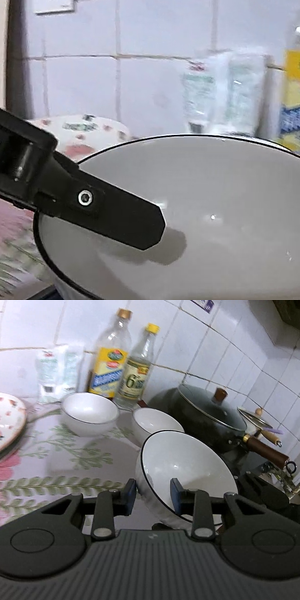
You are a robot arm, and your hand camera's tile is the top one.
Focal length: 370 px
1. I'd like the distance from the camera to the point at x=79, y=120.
54.0 centimetres
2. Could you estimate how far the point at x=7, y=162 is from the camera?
9.6 centimetres
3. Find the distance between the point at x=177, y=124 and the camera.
56.3 centimetres
